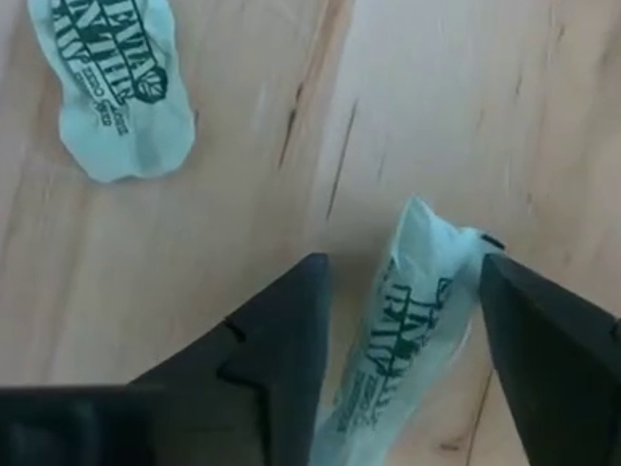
<question>gap between jaw tips and the packet seen at (101, 20)?</question>
<answer>8.2 cm</answer>
